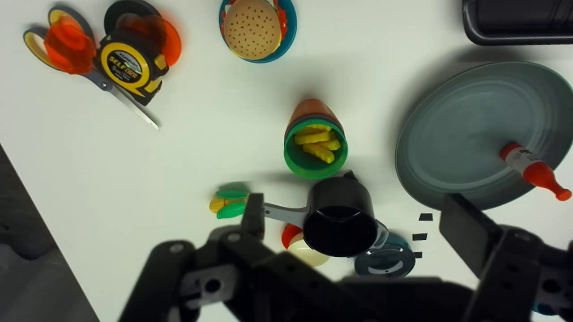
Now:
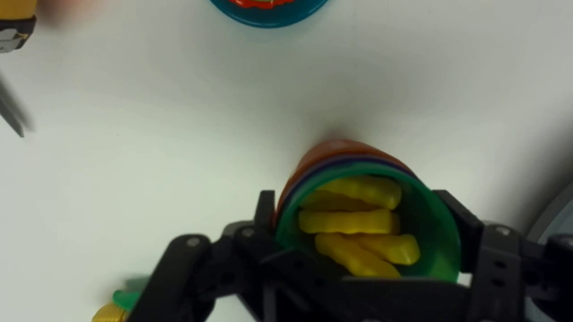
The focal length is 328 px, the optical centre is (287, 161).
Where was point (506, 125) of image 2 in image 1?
[386, 81]
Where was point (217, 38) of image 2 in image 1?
[241, 65]
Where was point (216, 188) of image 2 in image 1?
[254, 133]
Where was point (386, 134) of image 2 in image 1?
[331, 94]
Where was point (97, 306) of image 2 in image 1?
[208, 200]
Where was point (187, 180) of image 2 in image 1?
[239, 132]
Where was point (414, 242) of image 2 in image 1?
[337, 141]
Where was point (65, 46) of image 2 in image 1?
[168, 80]
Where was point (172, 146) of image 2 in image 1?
[228, 118]
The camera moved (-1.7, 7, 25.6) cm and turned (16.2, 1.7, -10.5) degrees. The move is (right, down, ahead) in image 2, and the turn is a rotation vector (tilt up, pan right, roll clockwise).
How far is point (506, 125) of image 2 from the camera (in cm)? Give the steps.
Match in image 1: (386, 81)
Lens distortion: small
Corrected for the turn = (386, 81) rotated by (-16.2, -1.7, 10.5) degrees = (378, 193)
Disparity in x = 378 - 506 = -128 px
Pixels from centre = 378 - 287 = 91 px
Depth = (focal length * move right - pixels from centre * move ahead) / disparity = (328 * (-1.7) - 91 * 25.6) / (-128) = (-557.6 - 2329.6) / (-128) = -2887.2 / (-128) = 22.6 cm
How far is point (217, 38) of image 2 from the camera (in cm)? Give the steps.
Match in image 1: (241, 65)
Lens distortion: small
Corrected for the turn = (241, 65) rotated by (-16.2, -1.7, 10.5) degrees = (243, 152)
Disparity in y = 152 - 38 = 114 px
Pixels from centre = 152 - 161 = -9 px
Depth = (focal length * move down - pixels from centre * move ahead) / disparity = (328 * 7 - (-9) * 25.6) / 114 = (2296 - (-230.4)) / 114 = 2526.4 / 114 = 22.2 cm
